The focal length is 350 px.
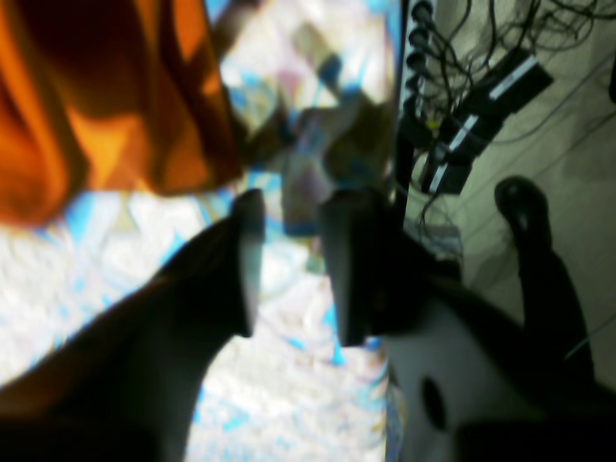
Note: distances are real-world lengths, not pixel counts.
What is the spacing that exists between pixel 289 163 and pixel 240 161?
0.057 ft

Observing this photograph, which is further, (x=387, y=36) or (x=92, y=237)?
(x=92, y=237)

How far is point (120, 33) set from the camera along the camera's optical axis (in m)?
0.102

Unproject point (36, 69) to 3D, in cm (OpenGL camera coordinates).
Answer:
(-8.8, 5.2, -11.3)

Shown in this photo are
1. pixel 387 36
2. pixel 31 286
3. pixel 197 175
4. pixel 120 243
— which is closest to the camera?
pixel 387 36

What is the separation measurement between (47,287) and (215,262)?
0.583ft

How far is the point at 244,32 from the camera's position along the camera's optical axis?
0.097 meters

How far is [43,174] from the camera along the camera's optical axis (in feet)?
0.469

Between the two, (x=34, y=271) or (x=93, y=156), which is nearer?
(x=93, y=156)

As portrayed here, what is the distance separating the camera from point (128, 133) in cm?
12.4

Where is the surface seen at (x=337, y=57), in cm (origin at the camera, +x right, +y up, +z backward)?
(0.8, 4.8, -9.7)

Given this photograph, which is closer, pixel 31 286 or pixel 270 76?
pixel 270 76

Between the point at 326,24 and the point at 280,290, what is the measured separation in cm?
11.6

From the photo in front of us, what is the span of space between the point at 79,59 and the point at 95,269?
11.2 centimetres

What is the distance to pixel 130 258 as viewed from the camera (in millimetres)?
172

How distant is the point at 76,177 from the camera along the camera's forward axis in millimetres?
142

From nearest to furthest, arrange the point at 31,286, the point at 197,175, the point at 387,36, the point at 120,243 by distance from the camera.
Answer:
the point at 387,36
the point at 197,175
the point at 120,243
the point at 31,286

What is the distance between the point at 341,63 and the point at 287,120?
2.4 cm

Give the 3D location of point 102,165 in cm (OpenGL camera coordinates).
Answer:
(-8.0, 2.5, -13.5)

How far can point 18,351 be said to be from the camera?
0.278m

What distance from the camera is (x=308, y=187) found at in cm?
12.7

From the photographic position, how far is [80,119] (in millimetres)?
123
